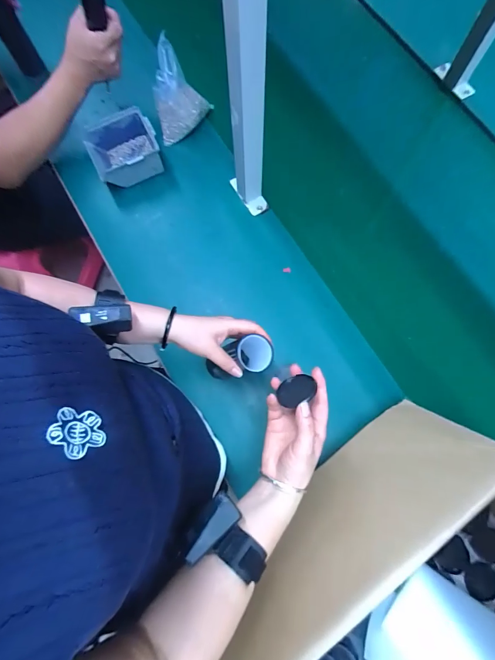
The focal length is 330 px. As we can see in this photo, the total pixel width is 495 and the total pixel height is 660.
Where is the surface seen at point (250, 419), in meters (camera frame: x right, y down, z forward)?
(0.006, 0.161, 0.591)

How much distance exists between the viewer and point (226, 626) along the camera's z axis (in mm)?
306

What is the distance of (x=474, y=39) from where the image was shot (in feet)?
2.300

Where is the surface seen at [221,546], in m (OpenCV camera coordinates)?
(-0.027, 0.228, 0.342)

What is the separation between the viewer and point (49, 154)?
735 millimetres

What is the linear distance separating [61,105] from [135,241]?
0.322 m

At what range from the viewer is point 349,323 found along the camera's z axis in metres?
0.634

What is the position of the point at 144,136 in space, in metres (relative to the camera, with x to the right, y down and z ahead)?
(-0.224, -0.421, 0.731)

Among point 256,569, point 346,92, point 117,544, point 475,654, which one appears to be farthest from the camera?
point 346,92

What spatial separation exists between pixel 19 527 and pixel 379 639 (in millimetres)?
518

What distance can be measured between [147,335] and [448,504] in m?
0.414

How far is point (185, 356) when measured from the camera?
625 millimetres

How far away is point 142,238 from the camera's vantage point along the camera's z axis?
0.703 meters

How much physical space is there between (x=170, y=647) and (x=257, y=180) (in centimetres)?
89.4

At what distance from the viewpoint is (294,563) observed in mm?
396

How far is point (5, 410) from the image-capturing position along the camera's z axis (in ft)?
0.652

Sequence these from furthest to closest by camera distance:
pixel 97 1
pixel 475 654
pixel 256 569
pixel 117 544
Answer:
pixel 97 1 → pixel 475 654 → pixel 256 569 → pixel 117 544

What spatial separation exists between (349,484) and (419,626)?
9.14 inches

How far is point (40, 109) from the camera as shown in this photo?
68.8 cm

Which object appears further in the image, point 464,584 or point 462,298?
point 462,298

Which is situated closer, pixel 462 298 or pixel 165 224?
pixel 462 298

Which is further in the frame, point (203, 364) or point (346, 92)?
point (346, 92)

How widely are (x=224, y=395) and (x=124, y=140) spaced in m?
0.594
